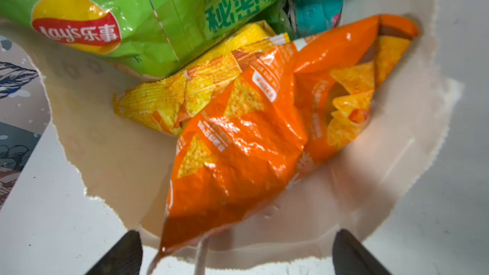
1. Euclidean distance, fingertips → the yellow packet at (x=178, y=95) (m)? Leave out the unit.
0.079
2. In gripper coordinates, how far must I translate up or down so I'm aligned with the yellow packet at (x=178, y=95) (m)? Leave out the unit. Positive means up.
0.032
